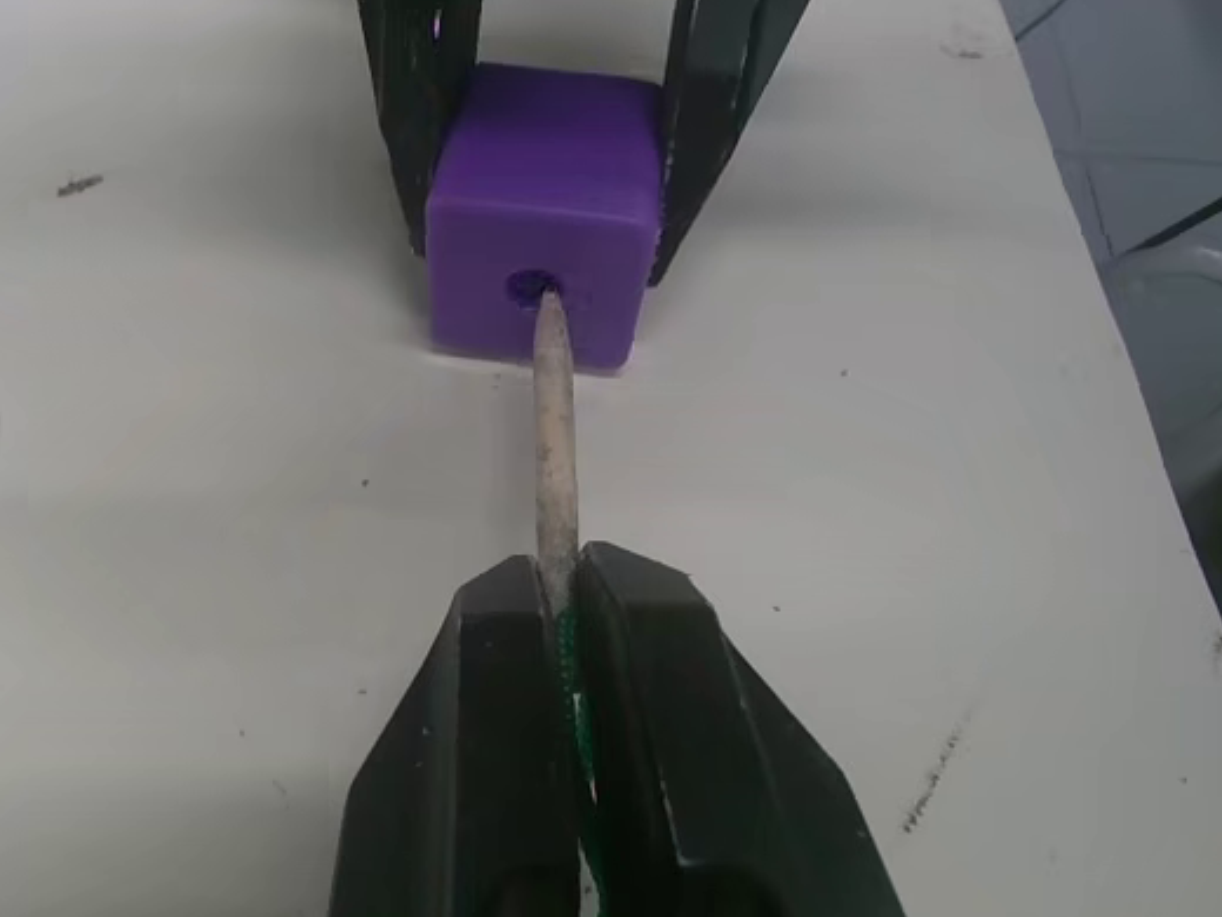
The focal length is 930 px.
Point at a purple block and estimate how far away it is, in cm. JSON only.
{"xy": [544, 193], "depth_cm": 11.2}
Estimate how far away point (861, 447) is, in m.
0.129
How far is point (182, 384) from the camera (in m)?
0.131
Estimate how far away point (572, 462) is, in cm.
11.0
